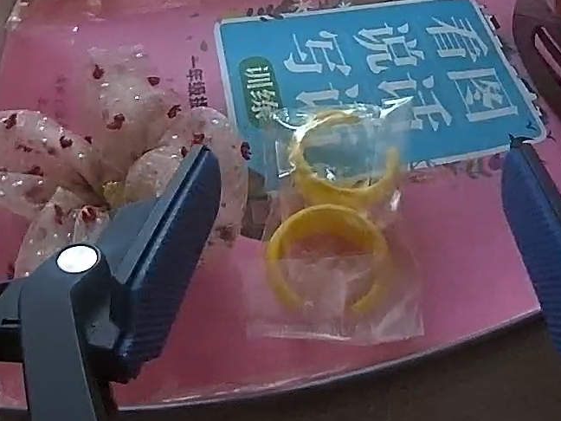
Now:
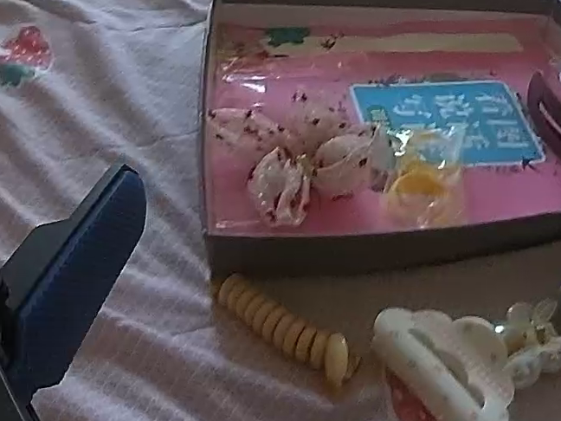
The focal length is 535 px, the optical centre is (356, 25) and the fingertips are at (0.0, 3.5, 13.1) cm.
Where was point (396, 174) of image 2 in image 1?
[284, 207]
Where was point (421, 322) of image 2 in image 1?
out of view
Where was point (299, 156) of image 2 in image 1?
[102, 189]
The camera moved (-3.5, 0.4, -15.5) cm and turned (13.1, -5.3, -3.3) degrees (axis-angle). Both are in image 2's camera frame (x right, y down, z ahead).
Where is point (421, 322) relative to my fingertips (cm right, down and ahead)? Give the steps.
In image 1: out of view, so can't triangulate
Depth ≈ 20.5 cm
Right of the camera ≈ 2.8 cm
Down from the camera ≈ 12.9 cm
Offset = (right, down, depth) - fingertips = (2.8, 12.9, 20.5) - (0.0, 3.5, 13.1) = (2.8, 9.4, 7.4) cm
If I closed now, would that point be between the fingertips? no
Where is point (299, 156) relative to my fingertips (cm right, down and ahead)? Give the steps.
In image 1: (102, 189)
Lens distortion: too large to triangulate
Depth ≈ 28.2 cm
Right of the camera ≈ -3.1 cm
Down from the camera ≈ 7.1 cm
Offset = (right, down, depth) - fingertips = (-3.1, 7.1, 28.2) - (0.0, 3.5, 13.1) = (-3.1, 3.6, 15.1) cm
If I closed now, would that point be between the fingertips? no
